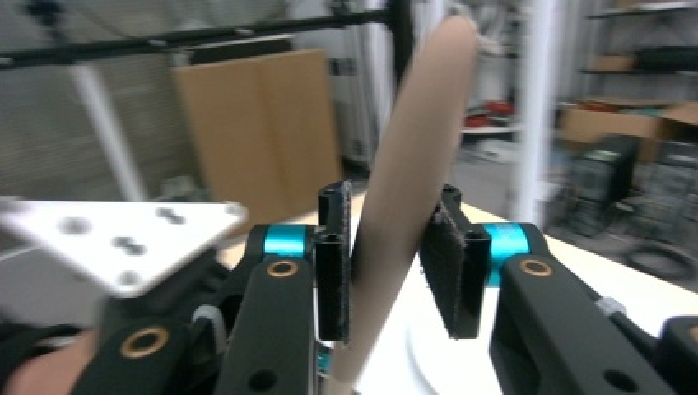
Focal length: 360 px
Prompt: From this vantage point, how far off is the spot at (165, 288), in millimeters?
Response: About 164 millimeters

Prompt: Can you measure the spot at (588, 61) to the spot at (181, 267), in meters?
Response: About 3.328 meters

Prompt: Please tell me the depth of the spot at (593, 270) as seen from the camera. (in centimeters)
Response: About 46.0 centimeters

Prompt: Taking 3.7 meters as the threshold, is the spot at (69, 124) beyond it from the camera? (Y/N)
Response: N

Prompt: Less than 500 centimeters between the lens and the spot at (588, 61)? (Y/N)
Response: Y

